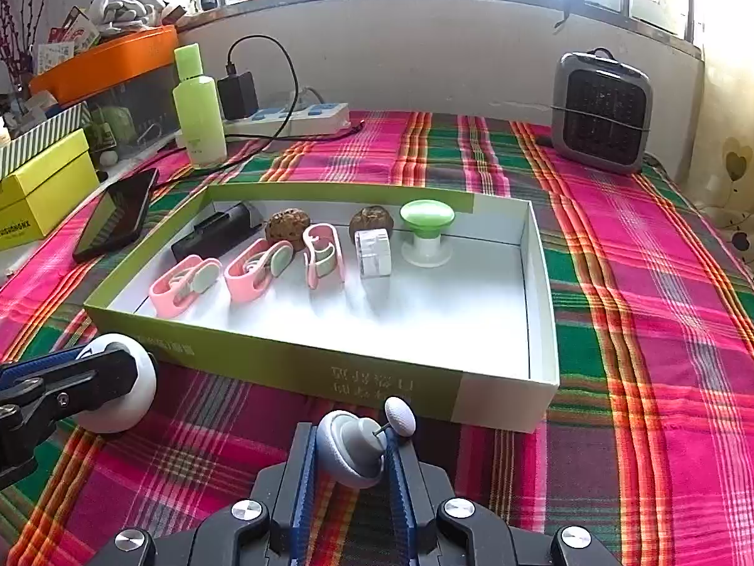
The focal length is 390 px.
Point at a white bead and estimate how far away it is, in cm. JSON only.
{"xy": [400, 415], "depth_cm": 10.8}
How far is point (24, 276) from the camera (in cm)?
30.6
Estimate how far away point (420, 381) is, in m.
0.143
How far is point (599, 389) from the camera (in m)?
0.161
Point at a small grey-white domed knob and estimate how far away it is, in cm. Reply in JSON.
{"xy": [350, 448], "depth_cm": 10.9}
